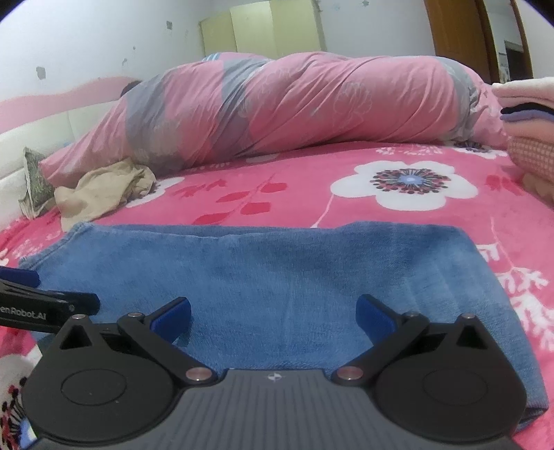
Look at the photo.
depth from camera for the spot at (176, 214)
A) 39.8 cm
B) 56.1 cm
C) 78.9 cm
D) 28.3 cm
A)
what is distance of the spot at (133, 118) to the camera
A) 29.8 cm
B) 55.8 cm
B)
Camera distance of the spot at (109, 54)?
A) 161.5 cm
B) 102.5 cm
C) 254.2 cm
B)
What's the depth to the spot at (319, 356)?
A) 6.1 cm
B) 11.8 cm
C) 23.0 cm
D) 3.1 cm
B)
